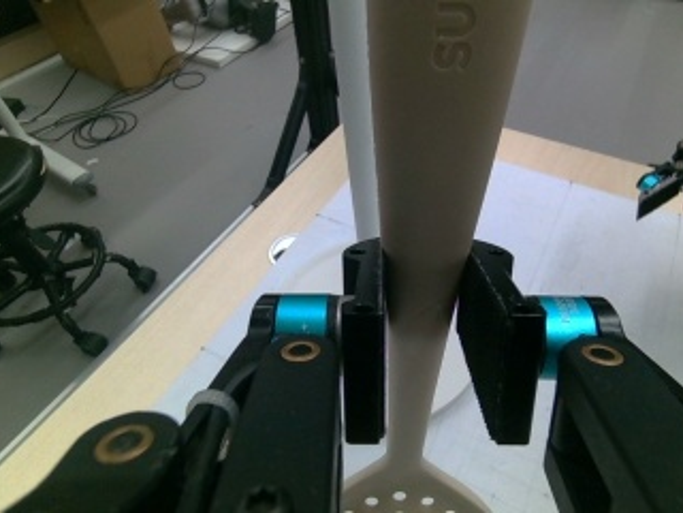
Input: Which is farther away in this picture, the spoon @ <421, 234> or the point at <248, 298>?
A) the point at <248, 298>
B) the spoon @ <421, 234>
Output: A
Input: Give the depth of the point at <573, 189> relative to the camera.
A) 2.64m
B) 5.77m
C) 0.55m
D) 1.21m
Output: C
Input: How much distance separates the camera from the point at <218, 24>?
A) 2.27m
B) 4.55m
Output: A
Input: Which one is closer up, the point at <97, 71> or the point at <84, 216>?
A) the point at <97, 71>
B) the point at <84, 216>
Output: B
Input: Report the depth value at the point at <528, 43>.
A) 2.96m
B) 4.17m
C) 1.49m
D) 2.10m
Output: D
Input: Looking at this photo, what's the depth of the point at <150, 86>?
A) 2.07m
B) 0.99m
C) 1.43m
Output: A
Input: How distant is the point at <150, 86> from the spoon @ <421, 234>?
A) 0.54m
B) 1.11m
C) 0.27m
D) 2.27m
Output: D
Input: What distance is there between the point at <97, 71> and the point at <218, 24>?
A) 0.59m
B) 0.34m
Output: A
